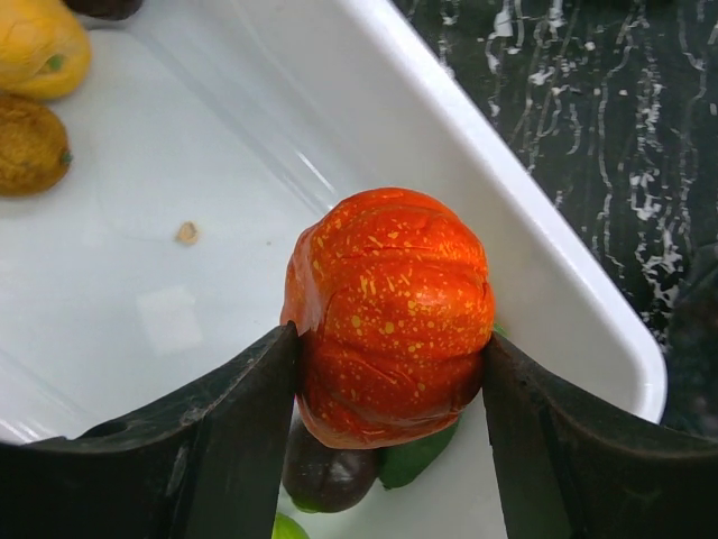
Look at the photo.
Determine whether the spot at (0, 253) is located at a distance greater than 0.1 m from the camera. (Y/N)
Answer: Y
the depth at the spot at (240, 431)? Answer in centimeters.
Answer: 8.9 cm
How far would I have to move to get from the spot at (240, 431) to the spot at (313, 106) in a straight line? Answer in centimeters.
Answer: 22.9 cm
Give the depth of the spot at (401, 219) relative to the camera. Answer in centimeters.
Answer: 12.9 cm
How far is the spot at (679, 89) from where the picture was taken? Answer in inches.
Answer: 15.7 in
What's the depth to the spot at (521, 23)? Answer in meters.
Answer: 0.359 m
